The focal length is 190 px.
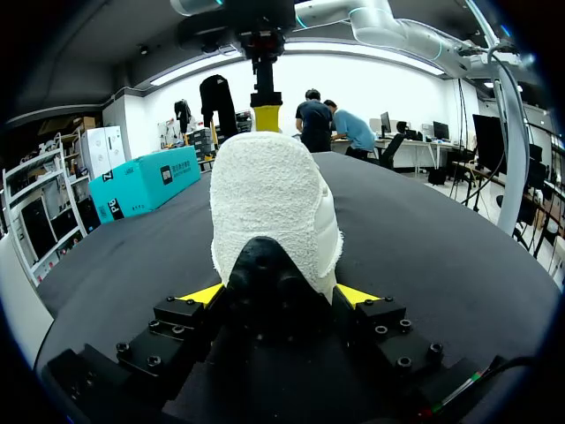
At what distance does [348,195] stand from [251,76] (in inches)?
132.44

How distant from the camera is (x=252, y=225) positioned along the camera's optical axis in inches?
3.19

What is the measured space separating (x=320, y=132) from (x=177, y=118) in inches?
79.98

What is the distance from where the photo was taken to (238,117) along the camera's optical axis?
2.53 meters

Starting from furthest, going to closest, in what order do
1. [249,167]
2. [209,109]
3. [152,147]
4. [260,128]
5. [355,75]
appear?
1. [152,147]
2. [355,75]
3. [209,109]
4. [260,128]
5. [249,167]

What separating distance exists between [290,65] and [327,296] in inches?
142.11

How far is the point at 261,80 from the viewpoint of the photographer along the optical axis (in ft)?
0.61

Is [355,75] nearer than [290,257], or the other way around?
[290,257]

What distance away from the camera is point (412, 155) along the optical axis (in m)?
3.09

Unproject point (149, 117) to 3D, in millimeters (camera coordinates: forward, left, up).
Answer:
(2733, 2713, 2058)

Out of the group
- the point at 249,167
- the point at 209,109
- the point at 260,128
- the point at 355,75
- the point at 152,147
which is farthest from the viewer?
the point at 152,147

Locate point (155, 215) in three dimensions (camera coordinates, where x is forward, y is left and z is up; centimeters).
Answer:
(38.7, 30.9, 0.4)

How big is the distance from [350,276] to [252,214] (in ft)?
0.37

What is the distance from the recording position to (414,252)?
0.510 ft

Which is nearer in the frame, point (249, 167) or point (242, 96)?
point (249, 167)

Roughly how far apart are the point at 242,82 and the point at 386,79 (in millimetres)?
2779

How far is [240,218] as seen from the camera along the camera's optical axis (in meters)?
0.08

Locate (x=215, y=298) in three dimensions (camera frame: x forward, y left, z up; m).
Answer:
(0.082, 0.032, -0.040)

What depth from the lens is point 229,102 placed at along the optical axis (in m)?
1.95

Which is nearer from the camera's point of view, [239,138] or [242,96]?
[239,138]

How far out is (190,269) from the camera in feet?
0.60

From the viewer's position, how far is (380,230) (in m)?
0.20

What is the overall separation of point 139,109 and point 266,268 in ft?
14.25
